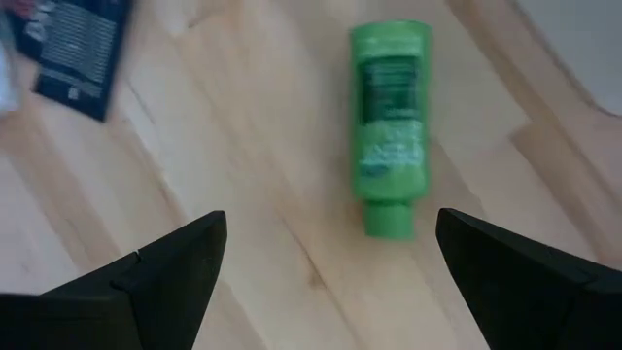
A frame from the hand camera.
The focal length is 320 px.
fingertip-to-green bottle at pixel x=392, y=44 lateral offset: 1.0 inches right
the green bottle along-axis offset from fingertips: 2.1 inches
